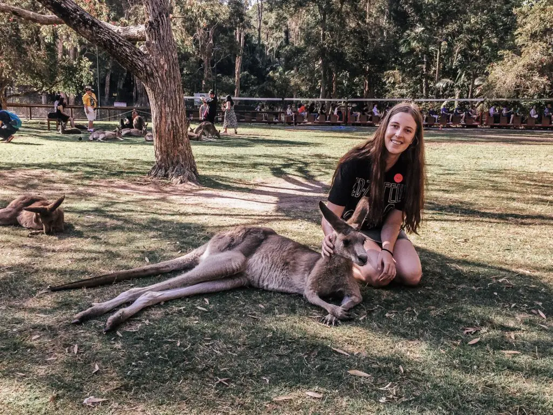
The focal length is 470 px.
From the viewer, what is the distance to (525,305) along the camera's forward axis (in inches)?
143

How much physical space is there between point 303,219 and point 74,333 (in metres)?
3.69

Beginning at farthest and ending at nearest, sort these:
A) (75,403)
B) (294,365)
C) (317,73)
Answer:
(317,73), (294,365), (75,403)

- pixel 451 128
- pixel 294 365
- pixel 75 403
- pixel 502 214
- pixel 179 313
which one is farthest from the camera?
pixel 451 128

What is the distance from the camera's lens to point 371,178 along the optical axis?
3941mm

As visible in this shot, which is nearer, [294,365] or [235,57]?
[294,365]

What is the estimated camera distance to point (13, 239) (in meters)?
4.85

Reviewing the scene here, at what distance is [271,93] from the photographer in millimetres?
42938

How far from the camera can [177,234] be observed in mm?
5223

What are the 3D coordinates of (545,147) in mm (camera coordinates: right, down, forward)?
(9257, -2071, 16125)

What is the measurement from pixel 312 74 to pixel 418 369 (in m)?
37.3

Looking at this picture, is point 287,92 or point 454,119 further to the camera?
point 287,92

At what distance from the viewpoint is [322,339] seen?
3.02 meters

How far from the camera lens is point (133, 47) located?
766 centimetres

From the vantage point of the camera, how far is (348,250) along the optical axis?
11.1ft

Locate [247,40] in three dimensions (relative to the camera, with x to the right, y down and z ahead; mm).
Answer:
(-2989, -16920, 47625)

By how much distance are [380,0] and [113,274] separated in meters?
41.4

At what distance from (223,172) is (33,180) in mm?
3512

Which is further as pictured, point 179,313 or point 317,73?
point 317,73

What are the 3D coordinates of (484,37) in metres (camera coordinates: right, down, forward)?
(14.83, -12.10, 33.41)

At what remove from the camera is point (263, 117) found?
31.2 metres

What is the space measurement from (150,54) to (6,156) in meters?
5.50

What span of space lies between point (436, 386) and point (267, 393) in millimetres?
914
